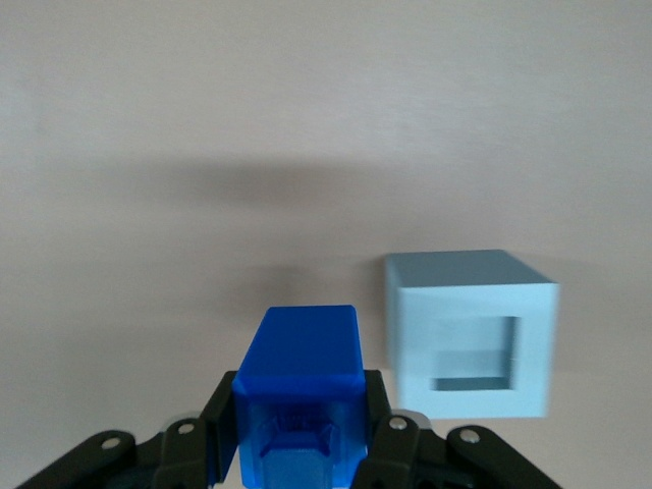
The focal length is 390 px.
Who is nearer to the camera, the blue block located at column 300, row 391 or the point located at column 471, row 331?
blue block

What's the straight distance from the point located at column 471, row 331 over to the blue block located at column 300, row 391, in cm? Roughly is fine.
15

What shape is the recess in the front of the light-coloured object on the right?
Roughly square

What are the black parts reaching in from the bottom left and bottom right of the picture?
They are the fingers of a gripper.

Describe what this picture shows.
A black gripper is around a dark blue block at the bottom, with a light blue cube-like block beside it on a plain pale surface.

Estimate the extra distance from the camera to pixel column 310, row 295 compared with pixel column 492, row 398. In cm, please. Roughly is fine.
7

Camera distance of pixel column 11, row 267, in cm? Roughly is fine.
32

